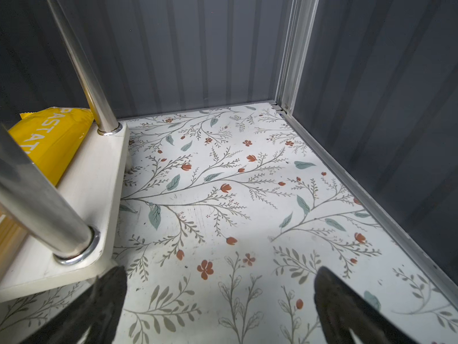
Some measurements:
how far till the fingertips are even with the yellow bag near [49, 133]
A. 50.4 cm
B. 7.2 cm
C. 13.7 cm
D. 26.3 cm
C
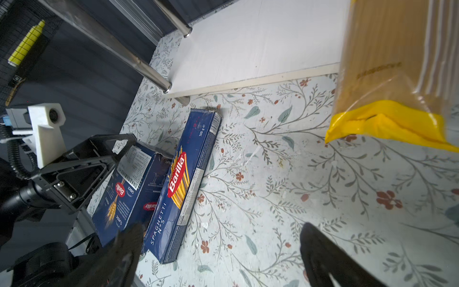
how far till the fingertips are even with the narrow spaghetti box near [166, 229]
A. 7.3 cm
B. 12.2 cm
B
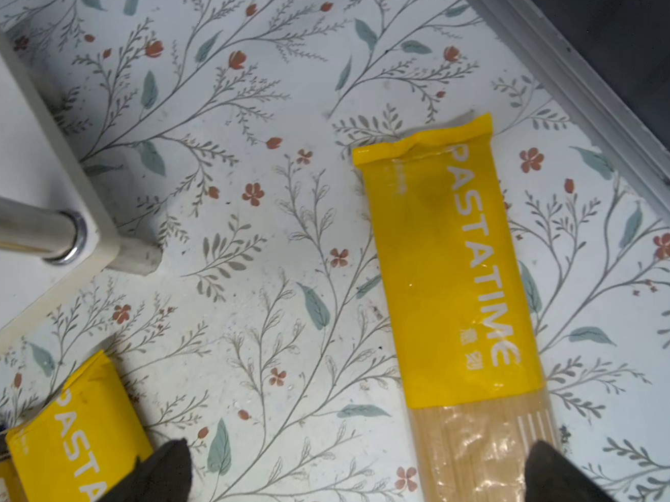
how far till the fingertips are even with the end yellow bag near [75, 449]
A. 8.3 cm
B. 4.8 cm
A
